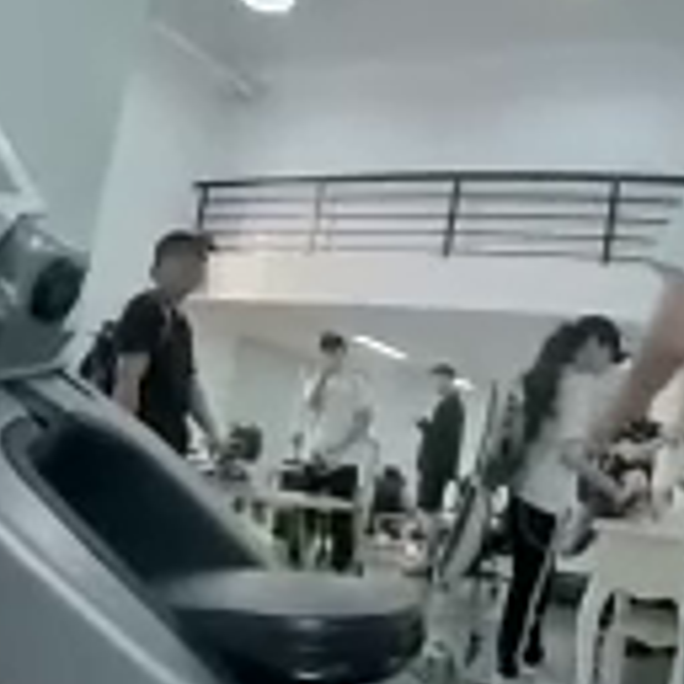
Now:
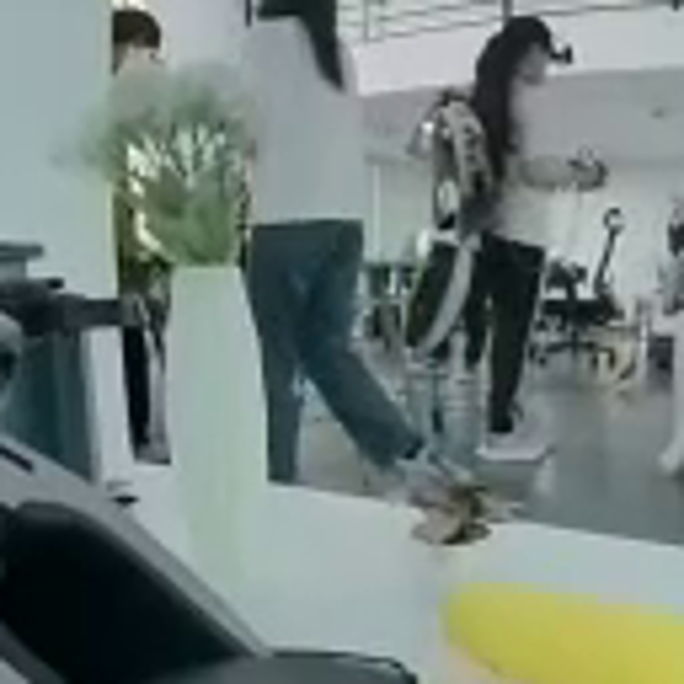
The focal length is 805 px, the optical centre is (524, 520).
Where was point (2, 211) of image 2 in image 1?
out of view
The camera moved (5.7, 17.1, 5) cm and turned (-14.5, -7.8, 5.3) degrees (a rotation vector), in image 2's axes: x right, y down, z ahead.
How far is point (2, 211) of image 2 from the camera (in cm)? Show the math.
Same point in image 1: out of view, so can't triangulate
Depth ≈ 92.1 cm
